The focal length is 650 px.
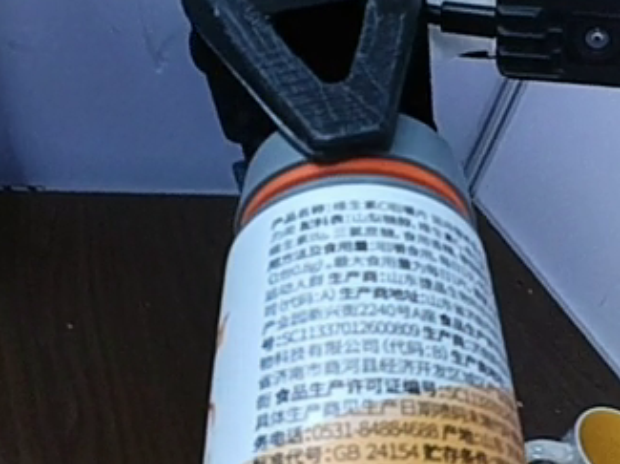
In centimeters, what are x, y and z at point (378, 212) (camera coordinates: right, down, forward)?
(1.1, -0.3, 10.4)

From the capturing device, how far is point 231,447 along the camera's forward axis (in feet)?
0.277

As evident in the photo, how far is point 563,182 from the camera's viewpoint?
84.0 cm

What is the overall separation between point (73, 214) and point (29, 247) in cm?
7.2

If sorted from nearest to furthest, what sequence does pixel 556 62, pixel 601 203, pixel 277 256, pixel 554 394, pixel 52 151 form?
pixel 277 256 < pixel 556 62 < pixel 554 394 < pixel 52 151 < pixel 601 203

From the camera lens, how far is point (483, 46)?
0.202 m

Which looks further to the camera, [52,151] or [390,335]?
[52,151]

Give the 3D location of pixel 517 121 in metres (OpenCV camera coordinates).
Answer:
(0.309, -0.163, 0.919)

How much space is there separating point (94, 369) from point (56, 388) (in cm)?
4.0

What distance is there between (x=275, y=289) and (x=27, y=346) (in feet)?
1.621

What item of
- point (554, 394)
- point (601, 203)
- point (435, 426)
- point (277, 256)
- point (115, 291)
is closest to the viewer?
point (435, 426)

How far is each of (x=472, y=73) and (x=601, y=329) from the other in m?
0.399

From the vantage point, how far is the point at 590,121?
0.796 m

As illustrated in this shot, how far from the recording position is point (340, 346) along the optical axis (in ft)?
0.286

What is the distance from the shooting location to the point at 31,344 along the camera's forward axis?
1.720 feet

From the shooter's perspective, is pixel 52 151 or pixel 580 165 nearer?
pixel 52 151

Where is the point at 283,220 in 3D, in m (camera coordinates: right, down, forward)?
(-0.004, -0.002, 0.109)

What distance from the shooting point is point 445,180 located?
118 millimetres

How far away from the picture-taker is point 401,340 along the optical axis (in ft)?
0.287

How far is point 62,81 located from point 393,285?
676 mm

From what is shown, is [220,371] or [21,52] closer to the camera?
[220,371]

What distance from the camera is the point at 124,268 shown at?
2.084 feet

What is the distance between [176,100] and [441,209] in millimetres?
683
